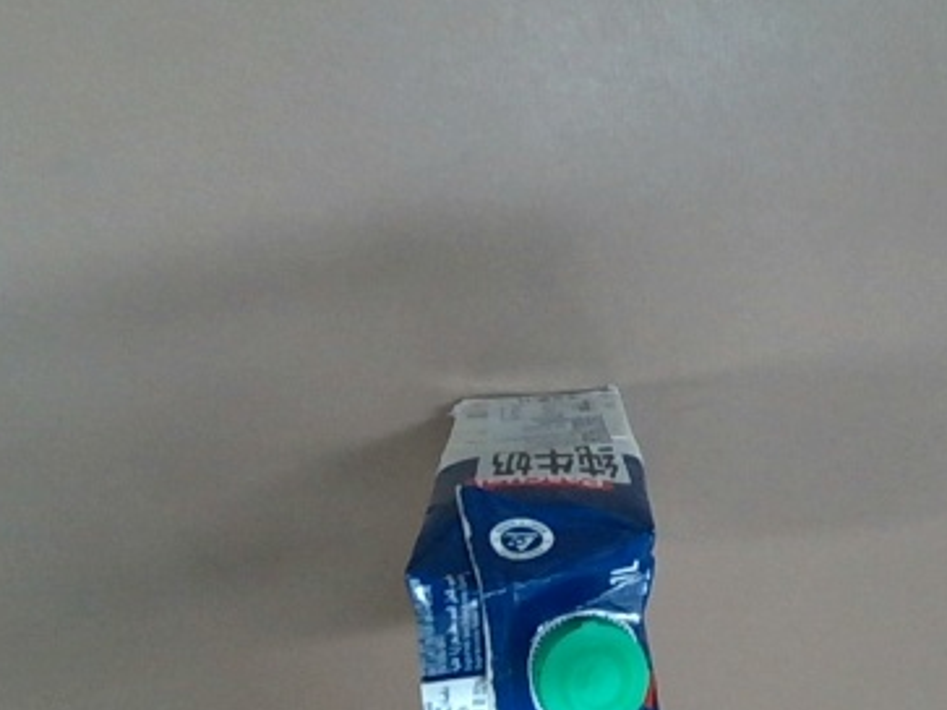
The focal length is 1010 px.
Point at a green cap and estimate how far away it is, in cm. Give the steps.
Location: (590, 674)
Edge pixels: (533, 685), (648, 685)
Size in pixels = 648 - 533 = 115 px
Actual size: about 3.1 cm
Distance = focal length * actual size / size in pixels = 1010 * 3.1 / 115 = 27.2 cm
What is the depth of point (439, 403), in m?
0.45
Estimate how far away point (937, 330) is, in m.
0.46
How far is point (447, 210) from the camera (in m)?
0.42
